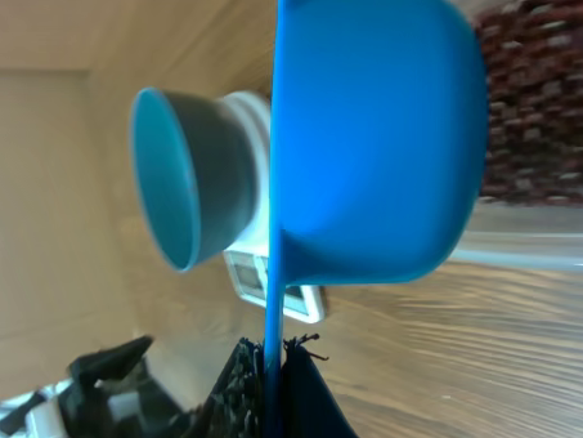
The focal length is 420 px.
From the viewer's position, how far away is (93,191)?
1060mm

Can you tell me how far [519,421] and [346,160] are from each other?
0.235 metres

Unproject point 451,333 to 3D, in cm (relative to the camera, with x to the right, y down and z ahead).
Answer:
(10.3, 7.4, 27.3)

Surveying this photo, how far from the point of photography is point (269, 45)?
1.225 ft

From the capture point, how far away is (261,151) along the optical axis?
34.9cm

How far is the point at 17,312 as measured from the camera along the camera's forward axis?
97.5 cm

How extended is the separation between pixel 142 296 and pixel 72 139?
43.0 centimetres

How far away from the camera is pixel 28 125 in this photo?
962 millimetres

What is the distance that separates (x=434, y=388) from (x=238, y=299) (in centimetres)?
29.7

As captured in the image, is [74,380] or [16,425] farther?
[74,380]

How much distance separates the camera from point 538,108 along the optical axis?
17.2 centimetres

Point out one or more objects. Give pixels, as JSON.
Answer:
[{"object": "bowl", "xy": [183, 175]}]

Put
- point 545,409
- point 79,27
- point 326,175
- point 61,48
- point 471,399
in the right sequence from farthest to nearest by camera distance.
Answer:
point 61,48 → point 79,27 → point 471,399 → point 545,409 → point 326,175

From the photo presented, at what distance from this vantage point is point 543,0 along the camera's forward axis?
0.529ft

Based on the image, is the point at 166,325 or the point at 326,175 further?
the point at 166,325

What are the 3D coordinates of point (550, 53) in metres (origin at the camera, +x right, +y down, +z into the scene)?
(0.101, -0.065, 0.164)

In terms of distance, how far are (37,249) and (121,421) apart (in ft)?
2.369

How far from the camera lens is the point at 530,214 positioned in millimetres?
216
